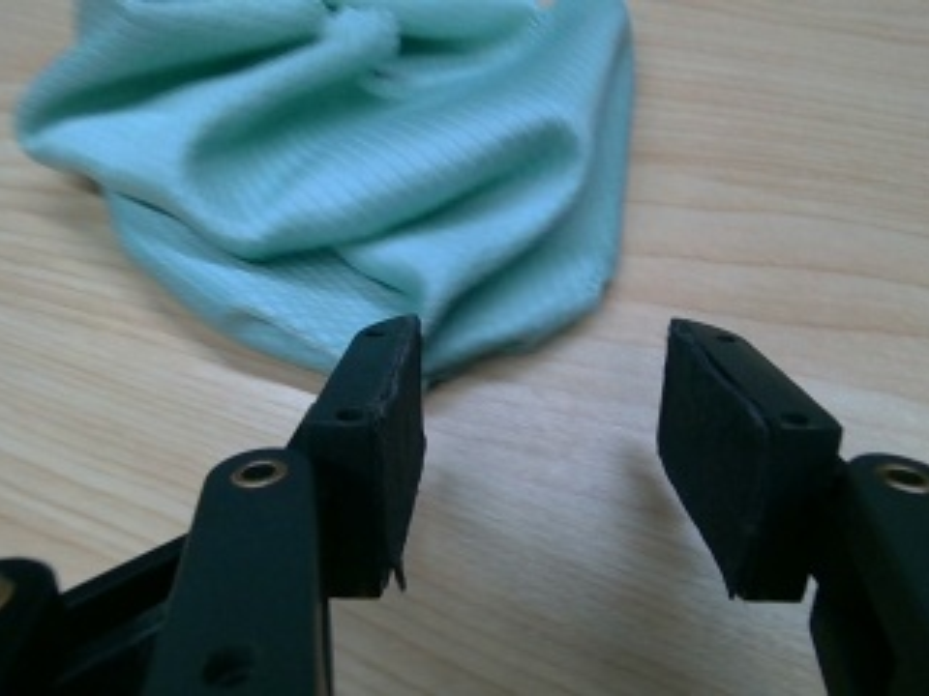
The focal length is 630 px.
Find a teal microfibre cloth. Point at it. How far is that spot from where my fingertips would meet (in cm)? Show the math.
Where the fingertips would meet: at (542, 384), depth: about 11.2 cm
Teal microfibre cloth: at (349, 155), depth: about 12.7 cm
Forward = object depth - fingertip depth = 12.7 - 11.2 = 1.5 cm
Right of the fingertips: about -3.8 cm
Down from the fingertips: about -4.5 cm
Straight-line distance = sqrt(forward^2 + right^2 + down^2) = sqrt(1.5^2 + (-3.8)^2 + (-4.5)^2) = 6.1 cm
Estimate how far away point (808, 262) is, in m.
0.138
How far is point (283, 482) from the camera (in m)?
0.064
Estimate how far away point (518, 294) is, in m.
0.128
